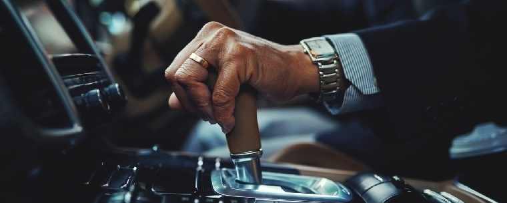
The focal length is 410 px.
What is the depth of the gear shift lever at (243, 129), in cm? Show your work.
Edges: (242, 86), (253, 184)
True span ≈ 12.0 cm
Apparent span = √((253 − 242)² + (184 − 86)²) = 99 px
Depth = focal length × true span / apparent span = 410 × 12.0 / 99 = 49.7 cm
